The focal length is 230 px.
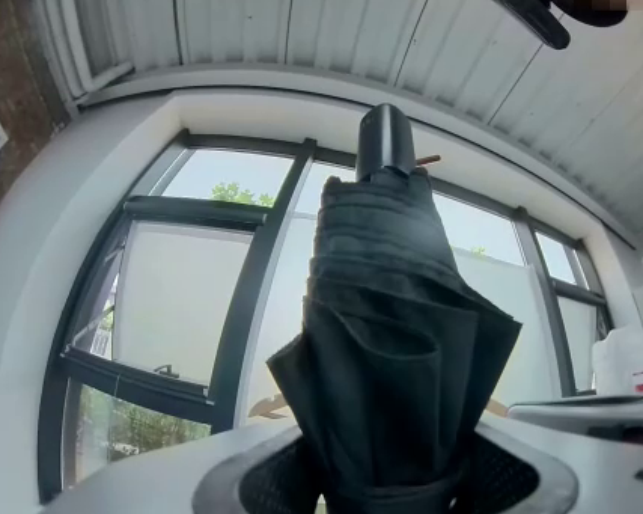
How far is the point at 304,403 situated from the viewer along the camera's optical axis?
6.3cm

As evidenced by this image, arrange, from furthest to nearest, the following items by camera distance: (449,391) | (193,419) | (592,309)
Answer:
(592,309) → (193,419) → (449,391)

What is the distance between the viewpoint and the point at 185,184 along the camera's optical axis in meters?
1.407

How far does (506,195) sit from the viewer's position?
52.42 inches

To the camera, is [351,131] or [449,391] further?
[351,131]

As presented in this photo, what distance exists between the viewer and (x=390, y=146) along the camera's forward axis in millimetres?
114

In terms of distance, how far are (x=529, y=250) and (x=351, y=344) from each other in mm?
1771

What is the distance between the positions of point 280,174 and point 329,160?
32.0 centimetres

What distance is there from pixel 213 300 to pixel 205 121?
1.252m

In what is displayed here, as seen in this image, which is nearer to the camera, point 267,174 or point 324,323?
point 324,323

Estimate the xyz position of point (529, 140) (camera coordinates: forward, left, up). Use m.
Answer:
(1.179, -1.435, 0.958)

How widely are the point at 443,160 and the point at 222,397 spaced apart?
1.706 meters

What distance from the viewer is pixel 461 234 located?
1.270m

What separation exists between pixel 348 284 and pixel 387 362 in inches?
1.06

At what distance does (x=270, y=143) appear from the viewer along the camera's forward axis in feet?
5.018

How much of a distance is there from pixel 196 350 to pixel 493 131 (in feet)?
6.898

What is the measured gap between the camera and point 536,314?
935 millimetres

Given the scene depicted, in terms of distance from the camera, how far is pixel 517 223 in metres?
1.318

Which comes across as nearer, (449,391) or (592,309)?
(449,391)

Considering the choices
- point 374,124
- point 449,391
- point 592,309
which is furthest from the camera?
point 592,309

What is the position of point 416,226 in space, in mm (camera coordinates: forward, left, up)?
(82, -35, 12)

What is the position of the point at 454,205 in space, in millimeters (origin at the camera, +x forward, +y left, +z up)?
(1407, -894, 391)

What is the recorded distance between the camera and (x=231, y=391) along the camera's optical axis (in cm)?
69.9
